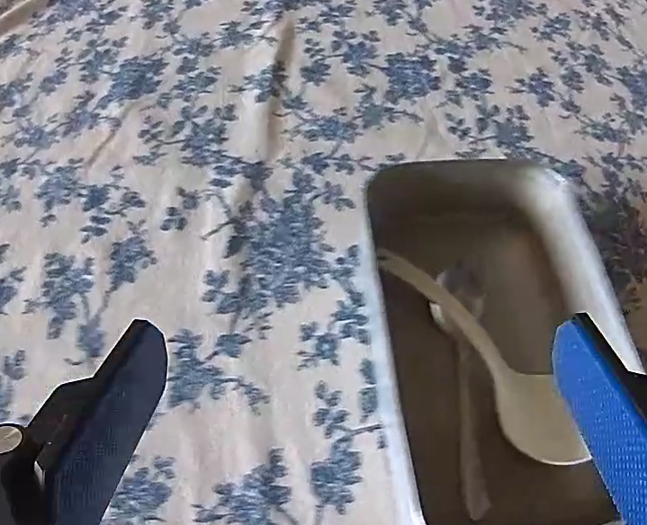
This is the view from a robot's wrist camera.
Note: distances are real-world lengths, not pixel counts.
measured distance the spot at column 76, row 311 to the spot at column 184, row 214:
94 millimeters.
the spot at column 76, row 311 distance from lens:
305 millimeters.
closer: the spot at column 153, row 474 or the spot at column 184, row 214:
The spot at column 153, row 474.
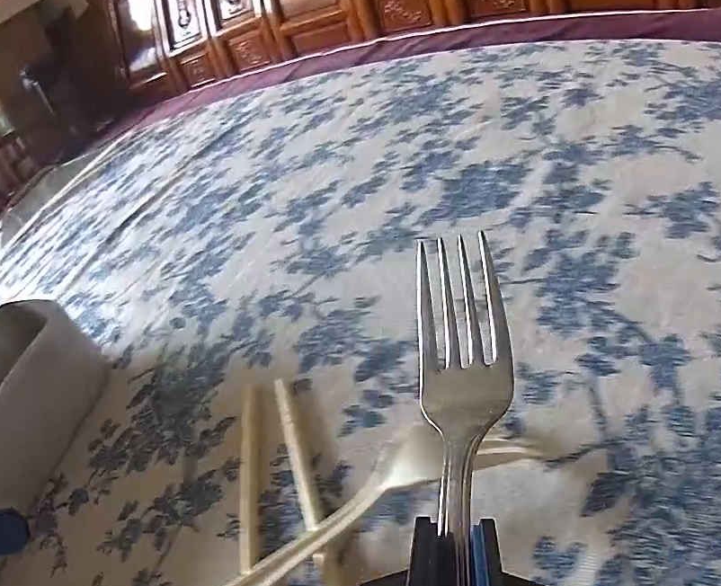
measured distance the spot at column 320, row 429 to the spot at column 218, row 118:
550 millimeters.
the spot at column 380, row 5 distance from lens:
1196 millimeters.
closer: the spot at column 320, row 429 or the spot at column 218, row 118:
The spot at column 320, row 429.
